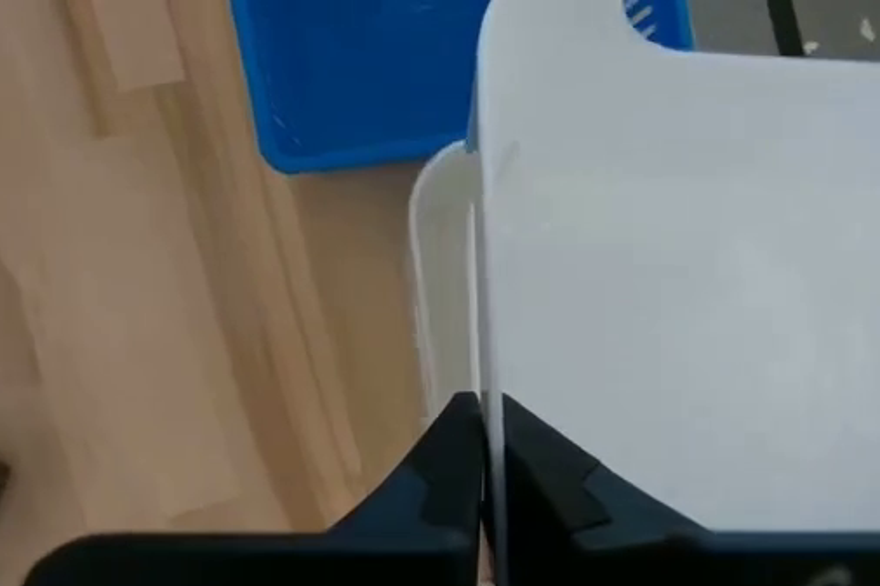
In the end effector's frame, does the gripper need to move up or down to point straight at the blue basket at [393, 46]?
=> Move up.
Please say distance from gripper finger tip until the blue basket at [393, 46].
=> That's about 34.2cm.
